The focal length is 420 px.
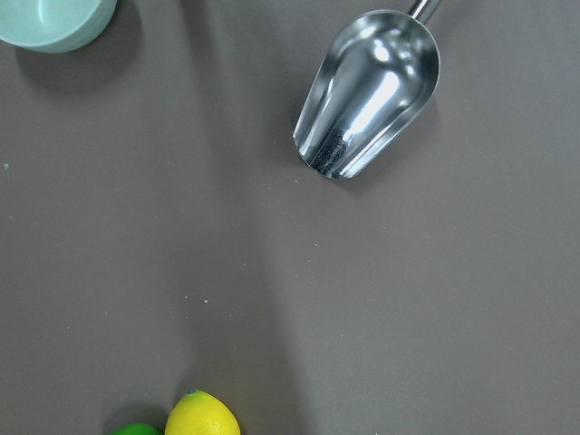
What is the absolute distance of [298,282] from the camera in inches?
15.48

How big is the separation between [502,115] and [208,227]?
29.1cm

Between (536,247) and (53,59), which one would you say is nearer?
(536,247)

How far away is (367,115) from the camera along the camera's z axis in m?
0.37

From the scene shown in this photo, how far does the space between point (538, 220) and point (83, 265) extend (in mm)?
430

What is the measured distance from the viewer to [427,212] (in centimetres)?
38.4

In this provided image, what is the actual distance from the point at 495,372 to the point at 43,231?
0.45 m

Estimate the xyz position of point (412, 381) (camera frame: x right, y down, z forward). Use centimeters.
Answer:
(11.0, 15.0, 38.0)

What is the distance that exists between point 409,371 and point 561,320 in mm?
141

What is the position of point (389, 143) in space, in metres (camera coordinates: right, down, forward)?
(0.086, -0.064, 0.367)

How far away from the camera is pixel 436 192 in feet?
1.26

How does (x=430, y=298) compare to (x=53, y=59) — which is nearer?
(x=430, y=298)

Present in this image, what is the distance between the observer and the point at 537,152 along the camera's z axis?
1.238 ft

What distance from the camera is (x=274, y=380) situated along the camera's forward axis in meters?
0.39

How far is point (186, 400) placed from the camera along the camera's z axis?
0.36 m

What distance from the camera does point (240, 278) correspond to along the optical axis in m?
0.40

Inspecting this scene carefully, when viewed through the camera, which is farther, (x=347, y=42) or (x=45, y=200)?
(x=45, y=200)

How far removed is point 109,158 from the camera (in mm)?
415

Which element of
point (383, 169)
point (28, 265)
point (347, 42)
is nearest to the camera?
point (347, 42)

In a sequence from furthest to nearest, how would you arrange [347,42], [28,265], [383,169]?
[28,265]
[383,169]
[347,42]

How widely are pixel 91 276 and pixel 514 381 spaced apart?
40.7 cm

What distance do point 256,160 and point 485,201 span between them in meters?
0.21

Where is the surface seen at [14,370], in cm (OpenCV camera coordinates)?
(-27.5, 15.4, 41.6)
